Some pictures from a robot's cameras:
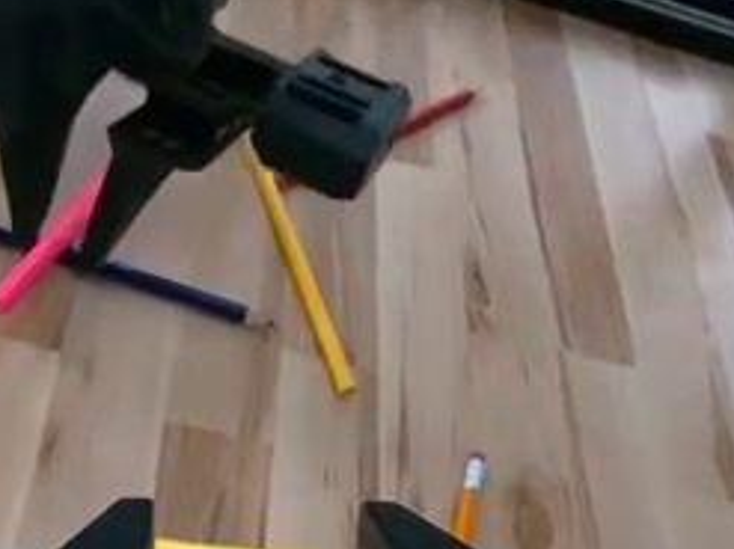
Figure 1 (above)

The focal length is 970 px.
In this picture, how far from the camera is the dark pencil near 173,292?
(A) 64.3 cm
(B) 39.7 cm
B
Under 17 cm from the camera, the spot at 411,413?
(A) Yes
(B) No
B
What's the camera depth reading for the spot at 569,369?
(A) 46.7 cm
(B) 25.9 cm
A
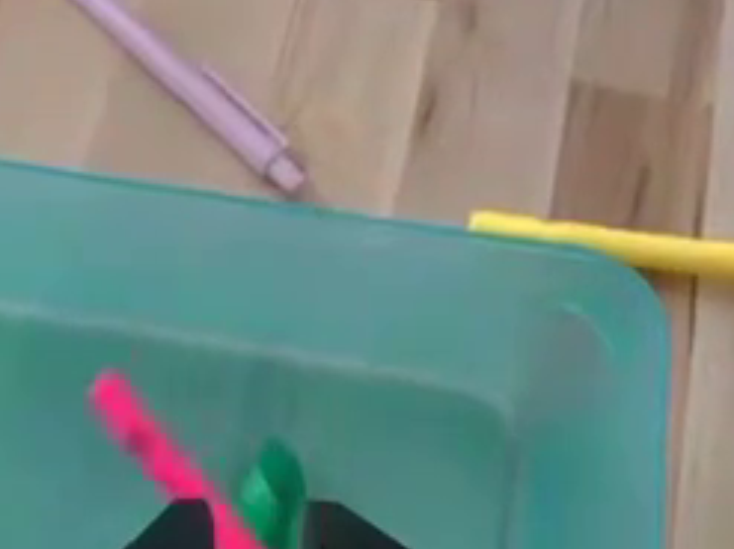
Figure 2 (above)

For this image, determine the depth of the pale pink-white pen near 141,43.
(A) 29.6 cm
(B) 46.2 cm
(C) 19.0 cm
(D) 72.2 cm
A
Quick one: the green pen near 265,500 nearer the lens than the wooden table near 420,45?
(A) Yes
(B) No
A
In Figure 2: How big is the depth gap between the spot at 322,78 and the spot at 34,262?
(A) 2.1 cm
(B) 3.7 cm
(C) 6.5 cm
C
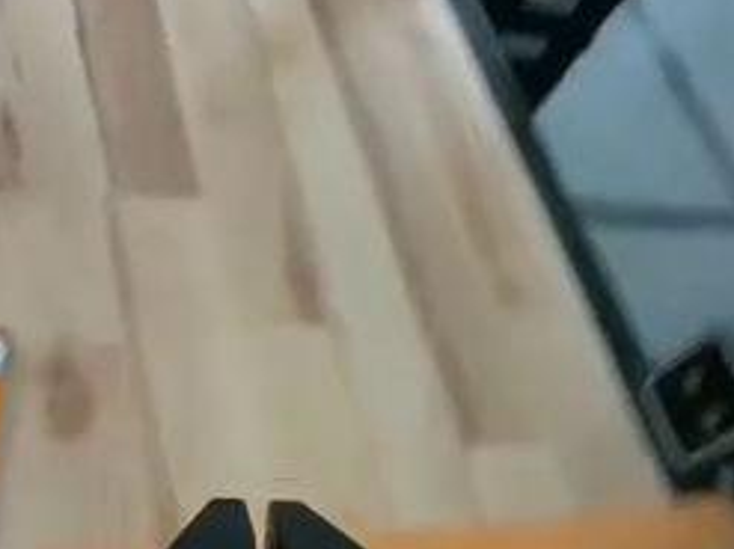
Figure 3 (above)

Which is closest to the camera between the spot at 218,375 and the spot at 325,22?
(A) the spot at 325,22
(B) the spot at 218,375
B
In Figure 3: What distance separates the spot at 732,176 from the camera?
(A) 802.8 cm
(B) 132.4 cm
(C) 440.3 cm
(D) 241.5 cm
D
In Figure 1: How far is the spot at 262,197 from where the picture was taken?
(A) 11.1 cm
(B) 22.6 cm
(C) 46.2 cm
C
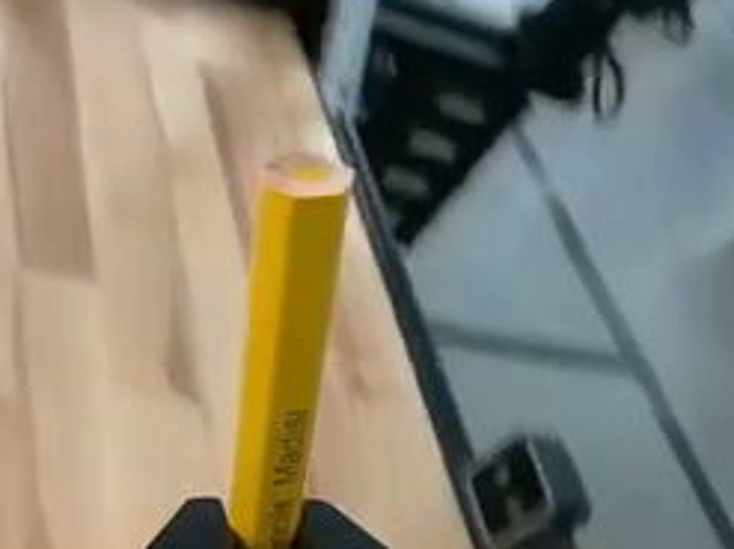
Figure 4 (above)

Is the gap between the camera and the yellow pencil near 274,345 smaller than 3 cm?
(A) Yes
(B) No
B
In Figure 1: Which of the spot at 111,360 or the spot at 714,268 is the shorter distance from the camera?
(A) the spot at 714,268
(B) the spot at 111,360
B
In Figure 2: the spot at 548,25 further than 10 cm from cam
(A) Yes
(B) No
A
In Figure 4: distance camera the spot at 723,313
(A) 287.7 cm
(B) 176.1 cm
A
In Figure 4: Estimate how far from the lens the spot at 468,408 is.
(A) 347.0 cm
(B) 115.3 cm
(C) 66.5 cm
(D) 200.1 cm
D
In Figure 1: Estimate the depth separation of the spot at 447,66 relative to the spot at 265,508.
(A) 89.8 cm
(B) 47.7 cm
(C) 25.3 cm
C
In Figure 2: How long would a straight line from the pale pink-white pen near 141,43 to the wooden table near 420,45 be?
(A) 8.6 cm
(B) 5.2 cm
A
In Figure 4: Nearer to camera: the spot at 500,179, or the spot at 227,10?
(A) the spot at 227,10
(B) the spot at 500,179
A
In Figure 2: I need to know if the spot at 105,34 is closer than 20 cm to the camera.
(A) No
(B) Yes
A
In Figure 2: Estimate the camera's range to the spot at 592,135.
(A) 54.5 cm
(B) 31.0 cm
B
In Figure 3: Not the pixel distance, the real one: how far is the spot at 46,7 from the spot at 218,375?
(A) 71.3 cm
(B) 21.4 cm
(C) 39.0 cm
B
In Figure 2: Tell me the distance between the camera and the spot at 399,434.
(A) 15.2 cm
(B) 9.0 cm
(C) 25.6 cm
C
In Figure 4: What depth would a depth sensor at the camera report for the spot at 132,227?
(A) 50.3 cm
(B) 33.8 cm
A
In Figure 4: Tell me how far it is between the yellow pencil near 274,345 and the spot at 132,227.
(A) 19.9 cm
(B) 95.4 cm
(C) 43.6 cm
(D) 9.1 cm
C
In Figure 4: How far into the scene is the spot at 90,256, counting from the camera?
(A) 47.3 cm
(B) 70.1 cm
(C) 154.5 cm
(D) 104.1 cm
A
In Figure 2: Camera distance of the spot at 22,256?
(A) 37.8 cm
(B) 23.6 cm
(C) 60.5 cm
B
